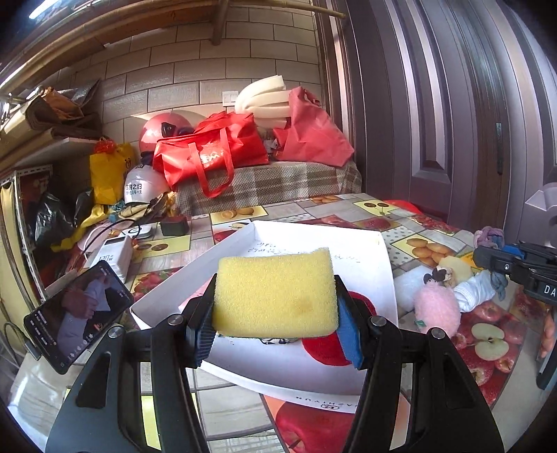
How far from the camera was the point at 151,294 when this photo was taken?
207 mm

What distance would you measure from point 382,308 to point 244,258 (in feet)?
0.62

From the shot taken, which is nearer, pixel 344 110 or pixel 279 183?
pixel 279 183

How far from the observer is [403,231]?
0.43 metres

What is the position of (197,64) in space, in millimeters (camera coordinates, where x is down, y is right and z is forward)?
(-839, -401, 808)

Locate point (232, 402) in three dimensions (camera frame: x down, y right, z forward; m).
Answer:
(0.141, -0.035, 0.129)

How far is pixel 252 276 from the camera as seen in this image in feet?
0.32

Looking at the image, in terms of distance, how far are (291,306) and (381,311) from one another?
178mm

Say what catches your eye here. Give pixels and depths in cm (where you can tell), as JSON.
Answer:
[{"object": "yellow sponge", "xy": [275, 296], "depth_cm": 9.2}, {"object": "white box", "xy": [376, 265]}, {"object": "phone", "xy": [77, 310]}, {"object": "white sock", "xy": [475, 291]}, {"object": "pink pompom", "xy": [437, 308], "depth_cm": 15.6}, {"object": "dark door", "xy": [453, 105]}]

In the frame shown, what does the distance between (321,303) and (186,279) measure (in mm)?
223

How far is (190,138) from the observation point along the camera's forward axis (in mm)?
669

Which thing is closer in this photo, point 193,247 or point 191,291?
point 191,291

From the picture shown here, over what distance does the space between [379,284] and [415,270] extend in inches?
2.47

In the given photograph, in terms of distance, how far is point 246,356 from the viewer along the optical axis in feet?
0.57

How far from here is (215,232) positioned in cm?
49.8

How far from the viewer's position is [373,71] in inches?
27.86

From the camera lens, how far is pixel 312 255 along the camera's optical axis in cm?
10.7

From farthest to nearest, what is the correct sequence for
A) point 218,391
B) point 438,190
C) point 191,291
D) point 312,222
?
1. point 438,190
2. point 312,222
3. point 191,291
4. point 218,391
